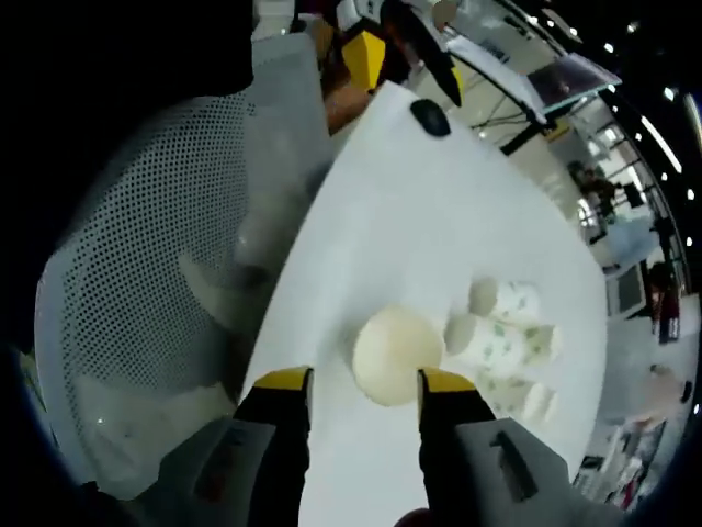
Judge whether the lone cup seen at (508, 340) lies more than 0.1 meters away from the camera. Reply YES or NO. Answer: YES.
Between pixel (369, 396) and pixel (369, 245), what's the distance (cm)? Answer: 16.2 centimeters.
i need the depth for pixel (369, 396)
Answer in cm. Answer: 13.2 centimeters.
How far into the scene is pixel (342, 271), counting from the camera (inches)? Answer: 9.3 inches.
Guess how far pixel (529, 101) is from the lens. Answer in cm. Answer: 30.6 centimeters.
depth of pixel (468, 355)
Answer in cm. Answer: 21.1 centimeters.
